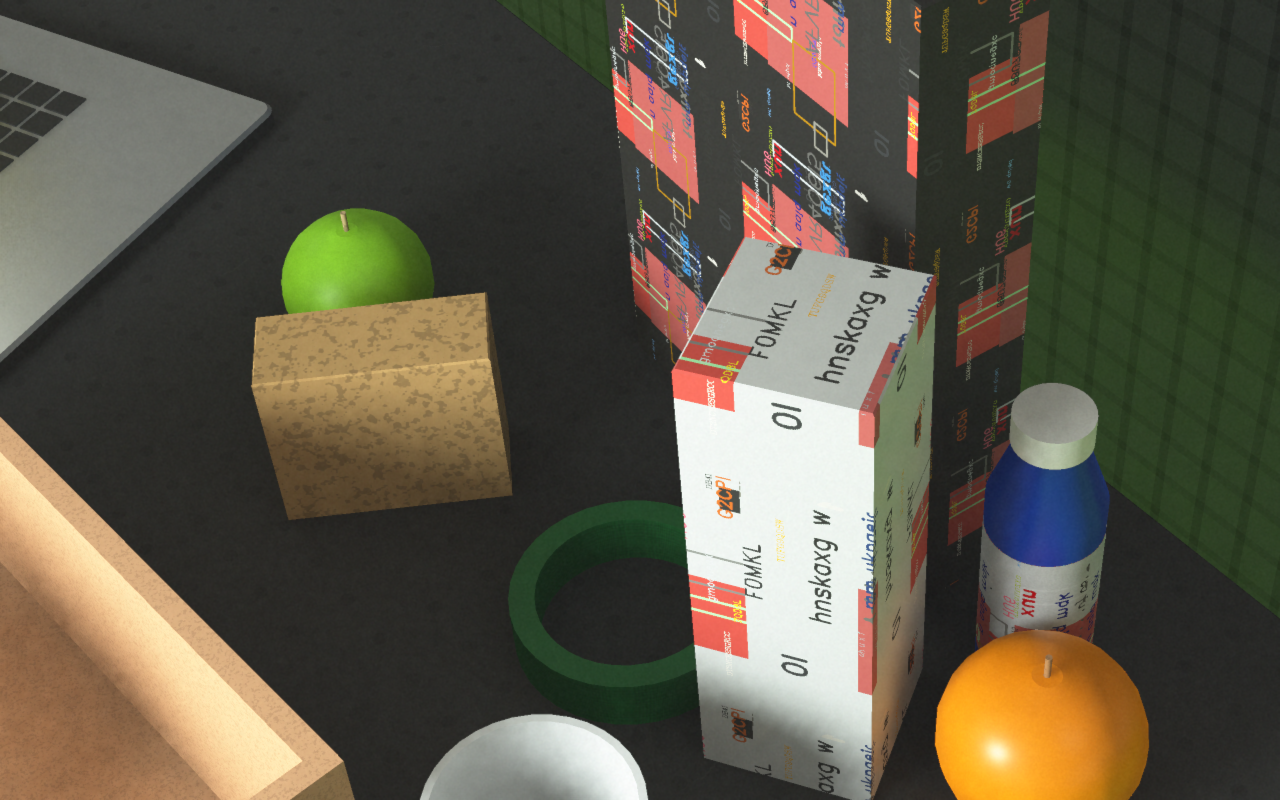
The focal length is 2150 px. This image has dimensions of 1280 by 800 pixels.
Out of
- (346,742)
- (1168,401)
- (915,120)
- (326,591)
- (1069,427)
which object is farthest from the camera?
(1168,401)

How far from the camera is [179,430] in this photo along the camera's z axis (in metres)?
0.977

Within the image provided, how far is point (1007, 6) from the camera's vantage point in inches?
27.07

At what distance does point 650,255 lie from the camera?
0.935 metres

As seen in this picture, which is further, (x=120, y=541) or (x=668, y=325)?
(x=668, y=325)

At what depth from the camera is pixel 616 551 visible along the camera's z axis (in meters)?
0.900

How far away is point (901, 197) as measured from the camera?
72.6cm

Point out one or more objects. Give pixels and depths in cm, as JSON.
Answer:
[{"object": "bottle", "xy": [1044, 520], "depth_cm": 76.3}]

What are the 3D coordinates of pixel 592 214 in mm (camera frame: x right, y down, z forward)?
(-24, -92, 1065)

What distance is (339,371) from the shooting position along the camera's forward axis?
877mm

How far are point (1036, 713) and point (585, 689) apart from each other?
0.589 feet

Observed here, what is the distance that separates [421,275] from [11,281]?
216 millimetres

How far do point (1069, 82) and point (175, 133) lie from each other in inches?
17.98

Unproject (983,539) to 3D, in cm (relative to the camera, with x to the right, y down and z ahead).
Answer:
(12.8, 5.2, 79.7)

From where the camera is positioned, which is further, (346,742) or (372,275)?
(372,275)

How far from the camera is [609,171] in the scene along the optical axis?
1.088 meters

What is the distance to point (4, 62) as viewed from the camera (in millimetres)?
1173

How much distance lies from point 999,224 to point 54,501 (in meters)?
0.355
